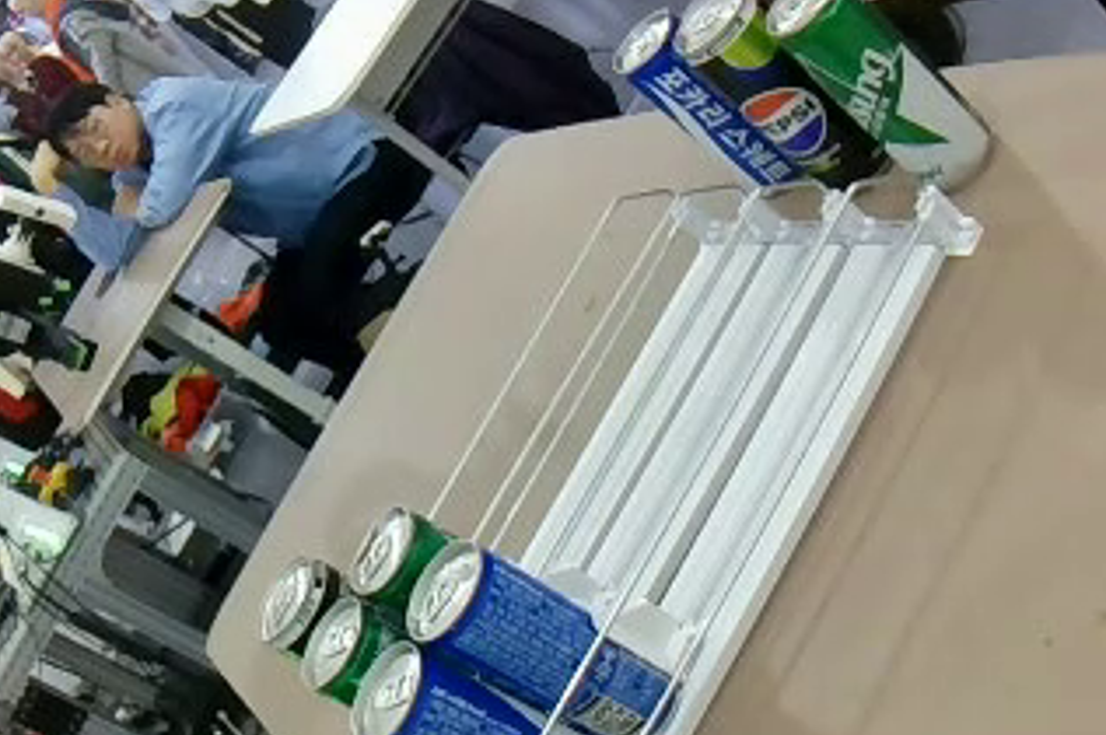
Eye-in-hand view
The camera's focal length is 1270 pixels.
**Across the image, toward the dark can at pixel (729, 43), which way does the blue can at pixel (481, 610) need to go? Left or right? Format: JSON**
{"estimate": "right"}

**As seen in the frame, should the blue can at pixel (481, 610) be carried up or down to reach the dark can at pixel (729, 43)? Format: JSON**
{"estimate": "up"}

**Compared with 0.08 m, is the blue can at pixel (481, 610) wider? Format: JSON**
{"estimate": false}

